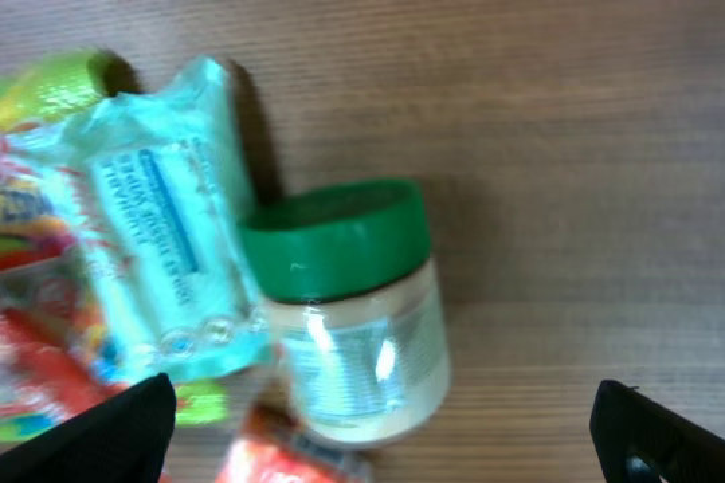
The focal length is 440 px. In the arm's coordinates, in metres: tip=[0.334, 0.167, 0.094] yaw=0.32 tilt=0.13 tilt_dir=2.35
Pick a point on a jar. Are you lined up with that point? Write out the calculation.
Jar: pixel (337, 243)
Spot straight below the gripper: (391, 307)
Gap right in the picture ≈ -0.016 m
Gap up in the picture ≈ 0.021 m
Picture right, in the arm's axes = (cos(yaw), sin(yaw)) = (cos(0.32), sin(0.32)) = (0.949, 0.315)
Picture up, in the arm's axes = (-sin(yaw), cos(yaw)) = (-0.315, 0.949)
Move = gap right × picture right + gap up × picture up = -0.016 × (0.949, 0.315) + 0.021 × (-0.315, 0.949) = (-0.022, 0.015) m
Goal = tip + move = (0.334, 0.167) + (-0.022, 0.015) = (0.312, 0.182) m
Distance to move = √((-0.022)² + 0.015²) = 0.027 m
Lined up (within 0.02 m)? 0.027 ≥ 0.02, so no
